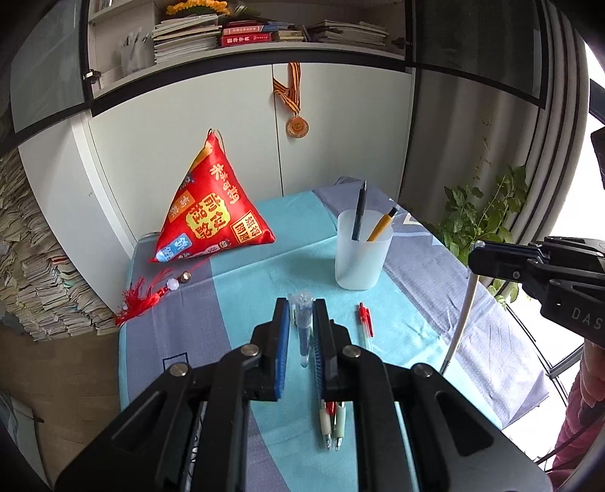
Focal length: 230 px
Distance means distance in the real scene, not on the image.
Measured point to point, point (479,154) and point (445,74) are 12.8 in apart.
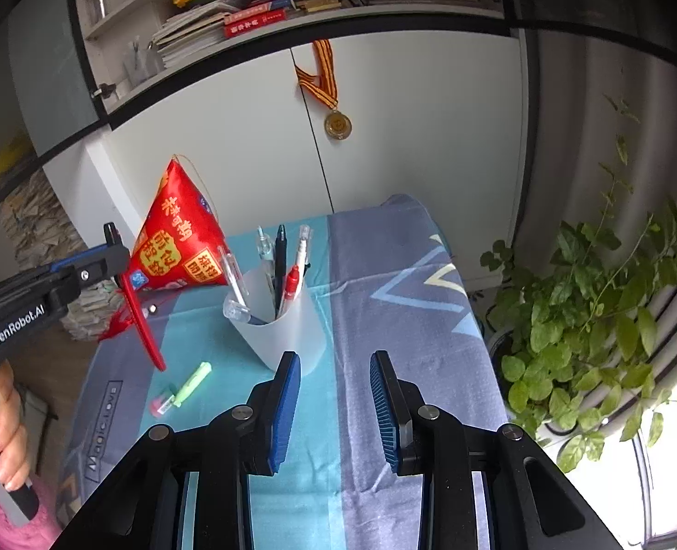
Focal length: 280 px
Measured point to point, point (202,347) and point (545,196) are 33.9 in apart.
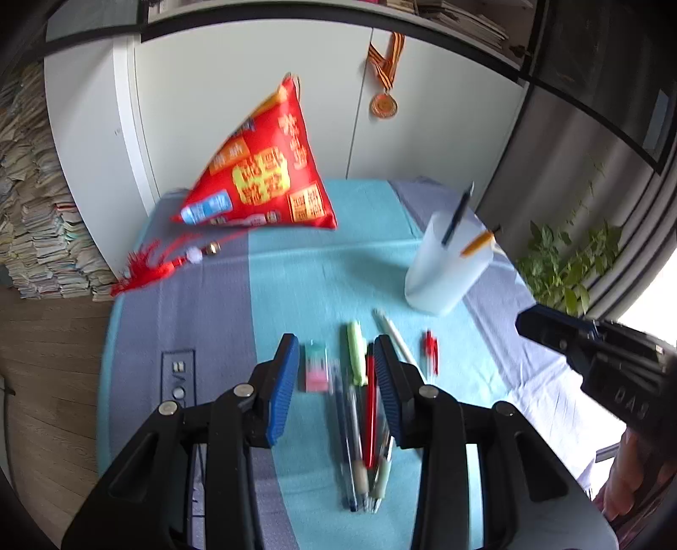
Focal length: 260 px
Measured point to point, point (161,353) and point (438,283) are 11.4 in apart.
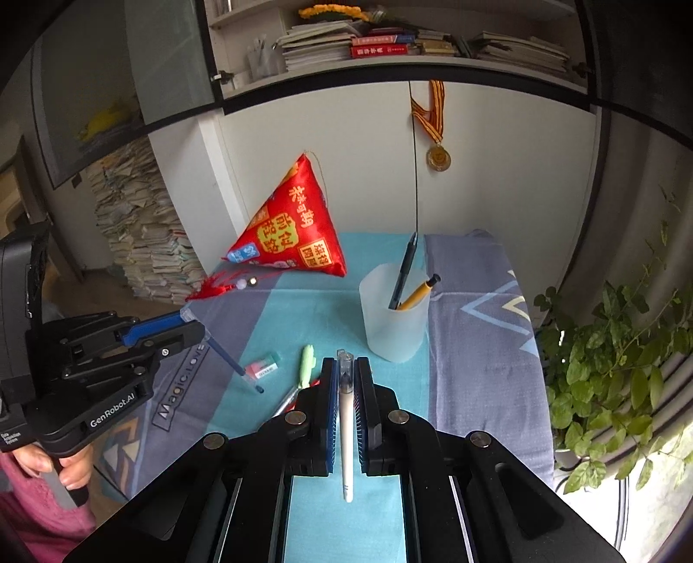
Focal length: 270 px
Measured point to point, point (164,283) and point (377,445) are 60.4 in apart.
